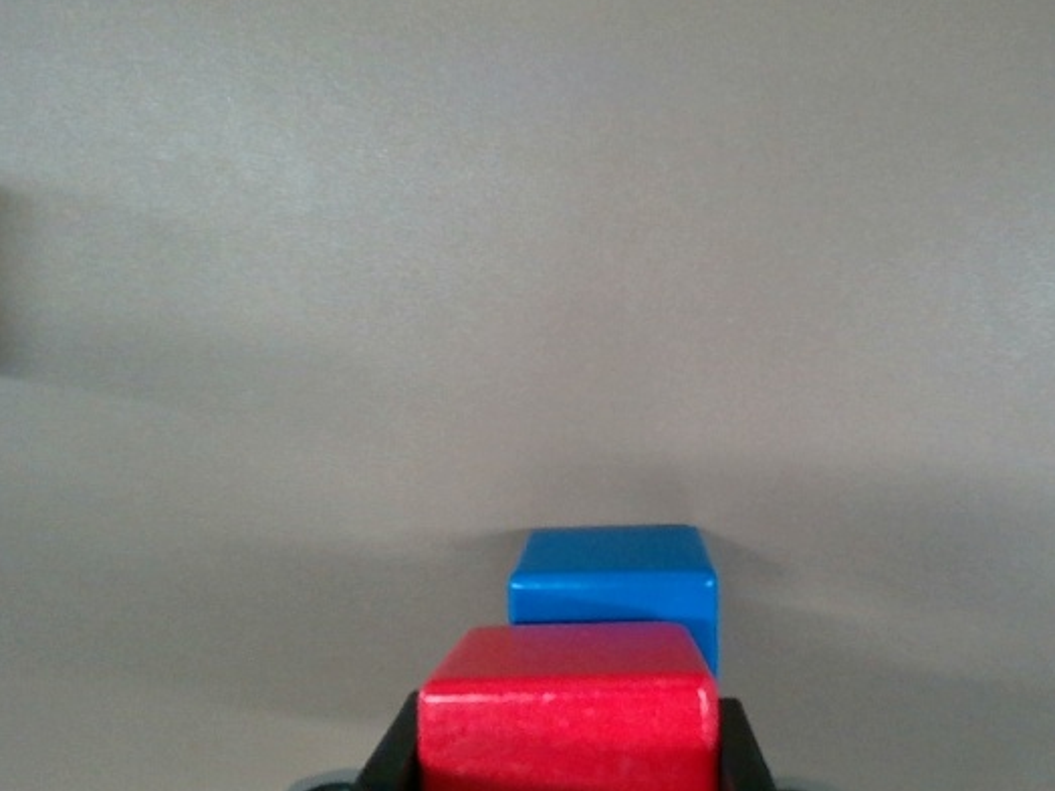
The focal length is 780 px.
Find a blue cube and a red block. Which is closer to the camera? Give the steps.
Blue cube: at (616, 584), depth ~ 18.4 cm
Red block: at (569, 775), depth ~ 13.6 cm
Depths: 13.6 < 18.4
Answer: red block
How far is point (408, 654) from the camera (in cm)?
23.4
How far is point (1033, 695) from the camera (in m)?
0.240
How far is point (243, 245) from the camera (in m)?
0.217
